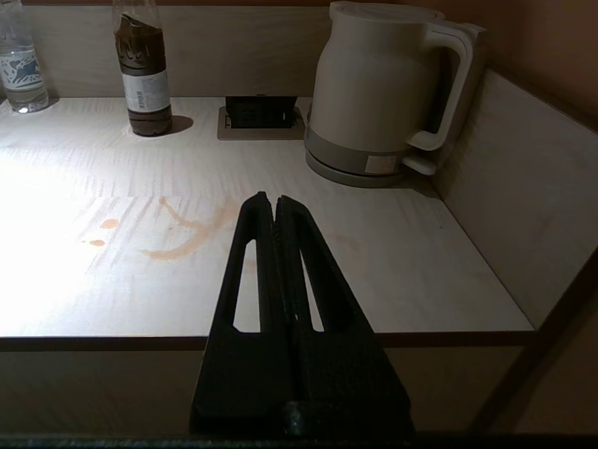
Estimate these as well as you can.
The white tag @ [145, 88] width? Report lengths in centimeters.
Approx. 6.0cm.
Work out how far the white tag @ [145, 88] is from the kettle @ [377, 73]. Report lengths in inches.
Approx. 12.2in.
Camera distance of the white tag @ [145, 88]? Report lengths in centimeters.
Approx. 56.0cm.
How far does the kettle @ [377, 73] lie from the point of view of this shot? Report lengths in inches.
Approx. 16.5in.
